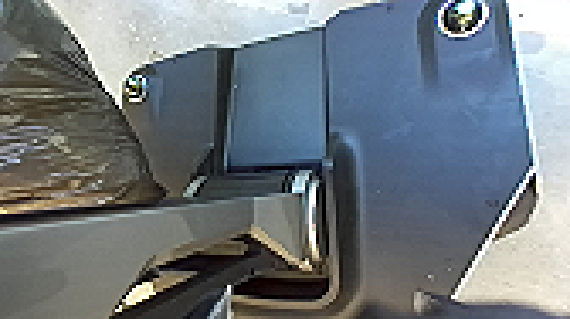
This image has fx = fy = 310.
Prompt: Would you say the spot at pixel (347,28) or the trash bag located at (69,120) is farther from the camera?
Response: spot at pixel (347,28)

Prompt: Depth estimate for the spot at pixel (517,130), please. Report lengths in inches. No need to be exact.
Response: 14

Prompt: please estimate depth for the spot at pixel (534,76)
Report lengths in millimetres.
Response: 581

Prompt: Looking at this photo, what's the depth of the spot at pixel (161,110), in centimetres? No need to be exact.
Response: 58

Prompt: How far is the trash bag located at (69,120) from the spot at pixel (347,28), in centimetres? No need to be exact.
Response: 37

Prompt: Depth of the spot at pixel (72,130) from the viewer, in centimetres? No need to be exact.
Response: 26

